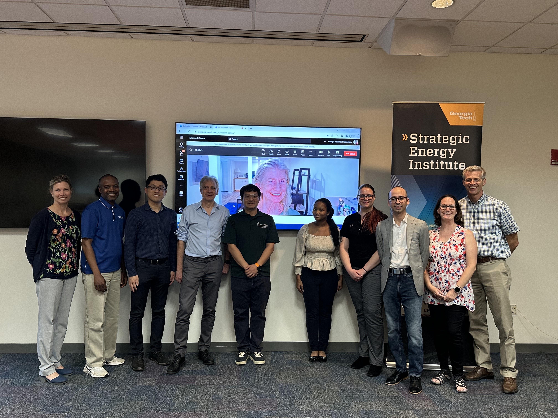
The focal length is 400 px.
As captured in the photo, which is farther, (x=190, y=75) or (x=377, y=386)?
(x=190, y=75)

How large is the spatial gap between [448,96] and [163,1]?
290 centimetres

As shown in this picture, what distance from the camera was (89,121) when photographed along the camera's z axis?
12.7 feet

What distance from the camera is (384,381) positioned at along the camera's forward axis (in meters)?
3.31

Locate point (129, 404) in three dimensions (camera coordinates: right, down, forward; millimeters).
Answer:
(-1063, 1395, 2850)

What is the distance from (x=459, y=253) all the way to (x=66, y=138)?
12.0 ft

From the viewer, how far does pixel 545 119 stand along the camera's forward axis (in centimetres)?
419

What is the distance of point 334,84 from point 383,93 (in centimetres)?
52

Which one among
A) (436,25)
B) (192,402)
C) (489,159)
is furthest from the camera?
(489,159)

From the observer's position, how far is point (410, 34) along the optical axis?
356 centimetres

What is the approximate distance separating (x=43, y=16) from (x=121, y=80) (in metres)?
0.80

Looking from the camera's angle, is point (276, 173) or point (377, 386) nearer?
point (377, 386)

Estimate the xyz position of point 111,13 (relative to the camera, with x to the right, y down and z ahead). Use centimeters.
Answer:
(-145, -169, 346)

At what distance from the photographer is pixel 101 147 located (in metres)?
3.87

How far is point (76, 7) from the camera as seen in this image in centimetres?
334

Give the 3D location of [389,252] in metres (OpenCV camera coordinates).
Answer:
(0.89, 0.35, 3.21)

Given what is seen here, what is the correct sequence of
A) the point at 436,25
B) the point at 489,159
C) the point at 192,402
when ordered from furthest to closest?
the point at 489,159
the point at 436,25
the point at 192,402

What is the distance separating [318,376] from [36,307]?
281cm

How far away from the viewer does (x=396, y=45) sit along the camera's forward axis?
3.60 meters

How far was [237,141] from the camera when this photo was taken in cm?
396

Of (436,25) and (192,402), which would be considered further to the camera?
(436,25)

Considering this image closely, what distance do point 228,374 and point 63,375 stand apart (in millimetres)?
1362

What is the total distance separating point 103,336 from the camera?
11.4ft
